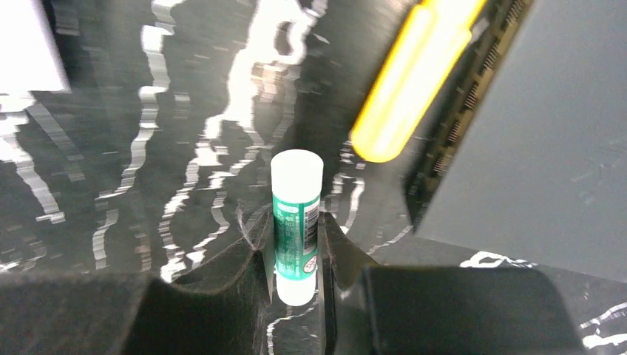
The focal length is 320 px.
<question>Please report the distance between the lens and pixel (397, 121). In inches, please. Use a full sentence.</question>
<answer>Measured from the camera, pixel (397, 121) is 4.6 inches away.</answer>
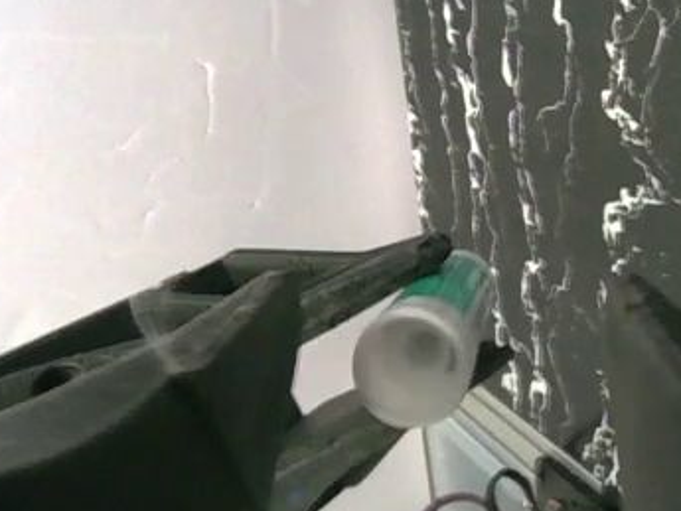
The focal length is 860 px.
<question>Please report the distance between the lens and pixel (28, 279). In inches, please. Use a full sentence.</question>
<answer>Measured from the camera, pixel (28, 279) is 26.4 inches away.</answer>
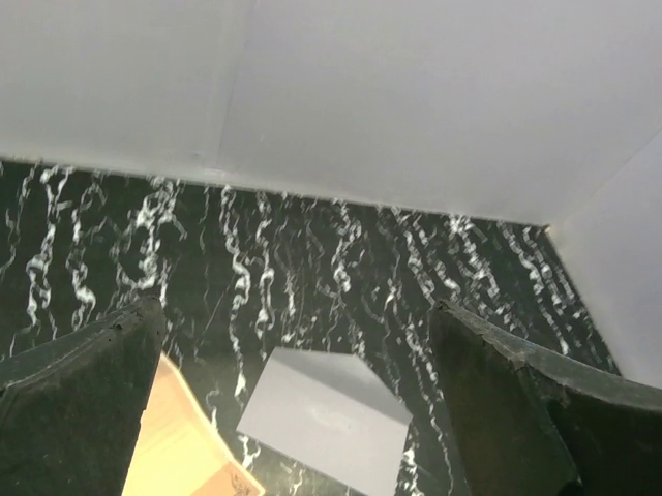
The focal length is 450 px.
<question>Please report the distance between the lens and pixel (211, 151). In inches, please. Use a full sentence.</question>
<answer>Measured from the camera, pixel (211, 151) is 29.6 inches away.</answer>
